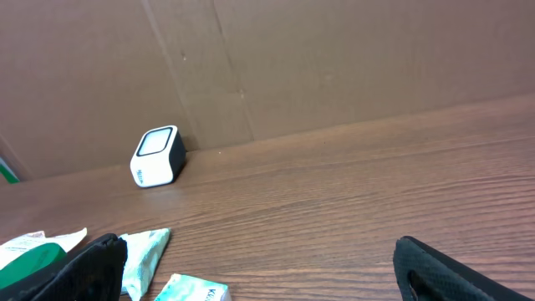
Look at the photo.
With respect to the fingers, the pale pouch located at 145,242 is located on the left.
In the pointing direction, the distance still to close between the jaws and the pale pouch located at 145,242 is 0.215 m.
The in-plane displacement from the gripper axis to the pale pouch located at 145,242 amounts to 0.168 m left and 0.203 m down.
